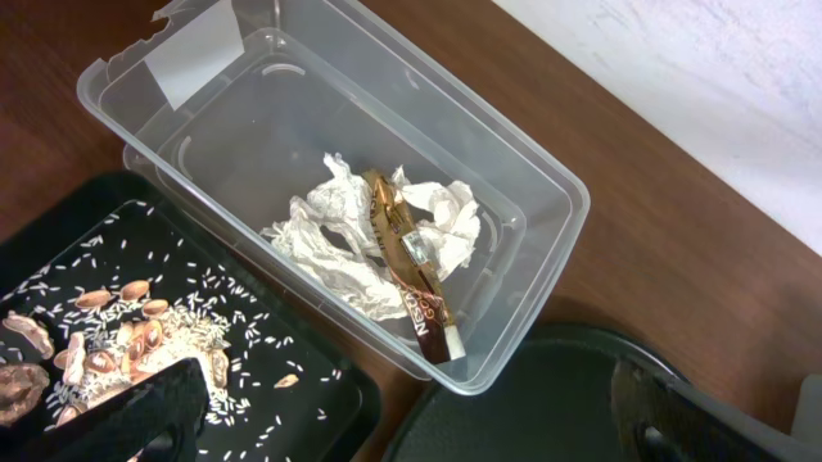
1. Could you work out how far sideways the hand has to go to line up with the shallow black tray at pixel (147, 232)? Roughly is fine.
210 millimeters to the left or so.
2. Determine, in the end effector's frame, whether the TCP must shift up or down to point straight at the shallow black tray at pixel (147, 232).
You'd move down.
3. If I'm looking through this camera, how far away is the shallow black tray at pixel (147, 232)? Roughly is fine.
Maybe 328 millimeters.
